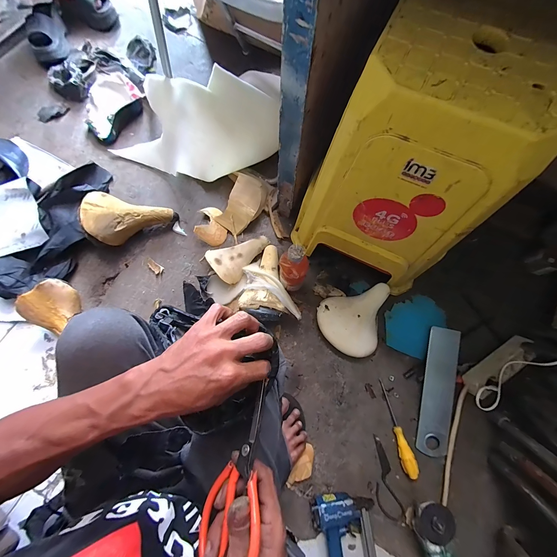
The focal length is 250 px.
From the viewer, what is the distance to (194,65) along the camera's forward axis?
96.0 centimetres

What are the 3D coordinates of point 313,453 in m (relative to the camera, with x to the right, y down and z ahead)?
(0.084, 0.427, 0.615)

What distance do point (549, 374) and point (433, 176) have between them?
1.940ft

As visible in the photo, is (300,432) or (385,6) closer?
(385,6)

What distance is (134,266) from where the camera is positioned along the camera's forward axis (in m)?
0.74

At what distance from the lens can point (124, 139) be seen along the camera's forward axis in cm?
85.8

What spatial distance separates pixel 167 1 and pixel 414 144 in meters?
1.30

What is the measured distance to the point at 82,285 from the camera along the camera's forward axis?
710mm

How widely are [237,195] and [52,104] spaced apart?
31.47 inches

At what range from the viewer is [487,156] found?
32.1 cm

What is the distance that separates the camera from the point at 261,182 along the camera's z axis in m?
0.76

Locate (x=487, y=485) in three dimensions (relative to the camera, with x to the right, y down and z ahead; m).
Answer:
(0.498, 0.494, 0.600)

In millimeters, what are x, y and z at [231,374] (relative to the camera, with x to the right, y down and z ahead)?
(-47, 96, 251)

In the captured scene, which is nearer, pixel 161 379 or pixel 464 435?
pixel 161 379

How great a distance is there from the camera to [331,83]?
45.2cm

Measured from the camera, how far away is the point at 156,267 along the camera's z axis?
734mm

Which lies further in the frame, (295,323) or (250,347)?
(295,323)

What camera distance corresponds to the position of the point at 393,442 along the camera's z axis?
0.62m

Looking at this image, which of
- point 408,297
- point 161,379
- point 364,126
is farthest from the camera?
point 408,297

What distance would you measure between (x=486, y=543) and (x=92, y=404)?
874 millimetres

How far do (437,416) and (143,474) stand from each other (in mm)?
649

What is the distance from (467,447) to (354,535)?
13.26 inches

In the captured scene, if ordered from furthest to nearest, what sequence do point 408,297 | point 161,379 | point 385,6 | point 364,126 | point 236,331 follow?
point 408,297
point 385,6
point 364,126
point 236,331
point 161,379
